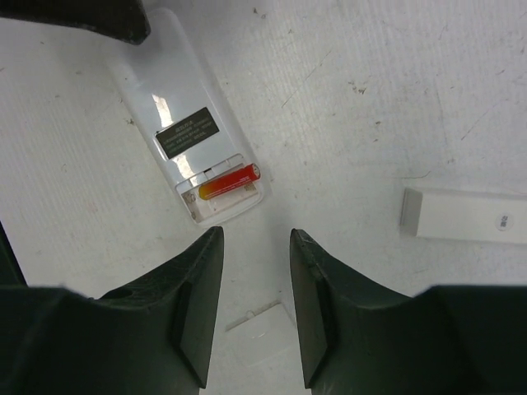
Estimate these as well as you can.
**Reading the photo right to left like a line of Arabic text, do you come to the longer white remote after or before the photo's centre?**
before

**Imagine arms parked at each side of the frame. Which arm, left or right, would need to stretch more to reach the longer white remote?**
left

